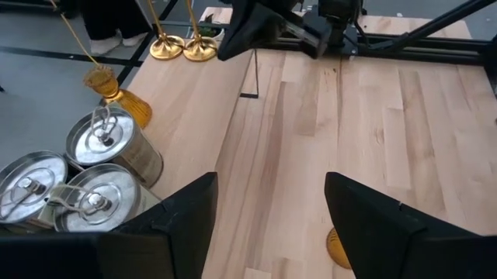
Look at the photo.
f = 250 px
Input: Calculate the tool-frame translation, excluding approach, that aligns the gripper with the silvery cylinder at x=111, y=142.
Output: Left by 15.9 cm and down by 3.6 cm
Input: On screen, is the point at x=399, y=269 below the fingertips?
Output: Yes
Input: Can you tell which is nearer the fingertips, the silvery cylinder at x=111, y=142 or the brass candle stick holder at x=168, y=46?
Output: The silvery cylinder
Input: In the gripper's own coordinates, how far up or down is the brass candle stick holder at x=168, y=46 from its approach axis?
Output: Up by 6.5 cm
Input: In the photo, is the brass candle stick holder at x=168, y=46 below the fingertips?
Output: No
